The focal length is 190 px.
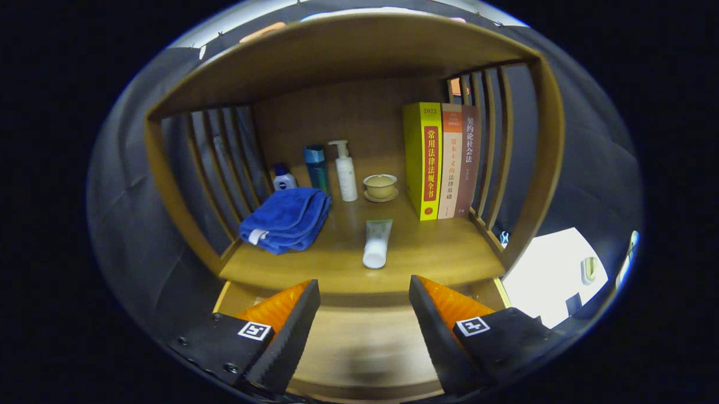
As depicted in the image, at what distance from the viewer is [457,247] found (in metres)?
0.31

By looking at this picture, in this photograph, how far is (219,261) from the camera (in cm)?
30.2

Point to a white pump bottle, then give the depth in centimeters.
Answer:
(345,174), 49.2 centimeters

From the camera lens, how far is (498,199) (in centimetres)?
27.2

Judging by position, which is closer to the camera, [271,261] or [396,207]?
[271,261]

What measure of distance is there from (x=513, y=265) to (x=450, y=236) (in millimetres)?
148

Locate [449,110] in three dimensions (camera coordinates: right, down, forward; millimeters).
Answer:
(157, -189, 276)

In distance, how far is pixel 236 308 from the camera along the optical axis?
10.42 inches

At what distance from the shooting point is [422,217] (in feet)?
1.31

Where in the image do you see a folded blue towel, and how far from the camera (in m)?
[288,219], 0.362 m

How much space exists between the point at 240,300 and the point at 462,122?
58.8 centimetres

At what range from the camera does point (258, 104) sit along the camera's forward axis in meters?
0.43

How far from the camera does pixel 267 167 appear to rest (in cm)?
53.3

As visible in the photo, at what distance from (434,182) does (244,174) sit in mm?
447

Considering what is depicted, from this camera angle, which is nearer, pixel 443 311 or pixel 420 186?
pixel 443 311

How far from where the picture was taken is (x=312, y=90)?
412 mm

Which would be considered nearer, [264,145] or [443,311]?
[443,311]

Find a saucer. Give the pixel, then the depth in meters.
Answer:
(381, 199), 0.496 meters

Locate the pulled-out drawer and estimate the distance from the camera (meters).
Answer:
(364, 341), 0.234 meters

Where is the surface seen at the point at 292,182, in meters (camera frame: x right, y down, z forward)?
(-0.191, -0.064, 0.521)

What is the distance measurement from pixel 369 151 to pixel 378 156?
1.15 inches

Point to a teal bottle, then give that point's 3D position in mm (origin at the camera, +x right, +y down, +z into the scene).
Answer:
(317, 168), at (-106, -98, 474)

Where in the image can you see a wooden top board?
(335,54)
